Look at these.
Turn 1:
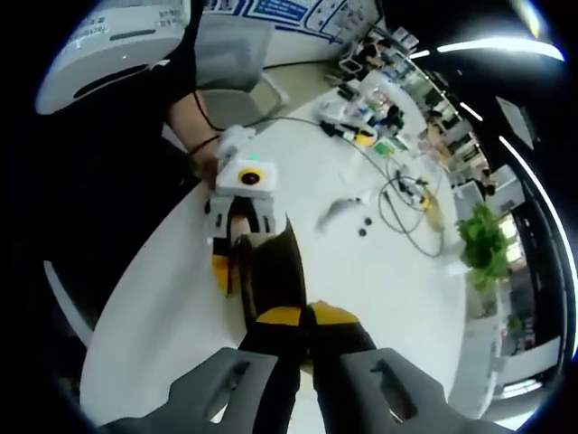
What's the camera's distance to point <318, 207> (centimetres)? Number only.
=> 42.6
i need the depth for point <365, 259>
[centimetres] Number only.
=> 43.2
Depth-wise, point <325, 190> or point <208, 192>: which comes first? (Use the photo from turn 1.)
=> point <208, 192>
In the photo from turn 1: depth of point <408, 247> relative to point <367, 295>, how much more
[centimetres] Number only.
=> 15.9
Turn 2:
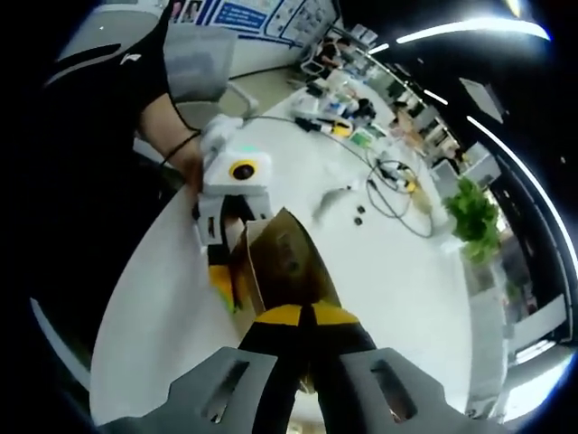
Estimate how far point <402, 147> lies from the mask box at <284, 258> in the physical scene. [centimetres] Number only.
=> 129.9
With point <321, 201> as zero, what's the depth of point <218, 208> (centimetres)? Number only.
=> -22.9
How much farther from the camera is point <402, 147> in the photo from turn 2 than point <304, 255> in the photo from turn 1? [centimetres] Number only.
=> 75.4
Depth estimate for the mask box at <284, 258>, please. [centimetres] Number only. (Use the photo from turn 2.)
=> 12.1
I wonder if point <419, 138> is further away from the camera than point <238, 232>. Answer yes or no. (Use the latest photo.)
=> Yes.
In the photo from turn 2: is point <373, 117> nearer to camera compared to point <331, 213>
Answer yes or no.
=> No.
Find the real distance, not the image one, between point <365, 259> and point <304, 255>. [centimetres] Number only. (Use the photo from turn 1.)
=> 16.4
